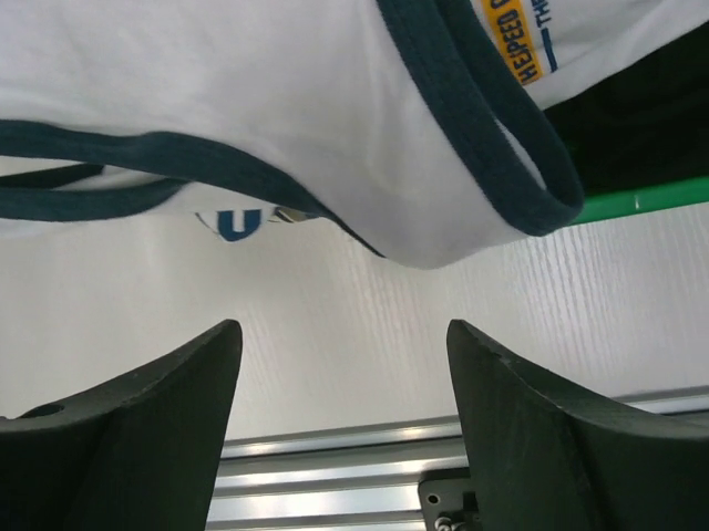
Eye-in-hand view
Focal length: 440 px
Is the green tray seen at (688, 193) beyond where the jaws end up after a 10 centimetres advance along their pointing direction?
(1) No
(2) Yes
(1)
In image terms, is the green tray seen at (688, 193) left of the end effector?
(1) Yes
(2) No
(2)
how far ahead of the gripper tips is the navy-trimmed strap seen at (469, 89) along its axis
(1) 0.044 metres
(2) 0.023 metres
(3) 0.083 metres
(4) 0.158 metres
(1)
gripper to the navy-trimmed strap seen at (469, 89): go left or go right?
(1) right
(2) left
(1)
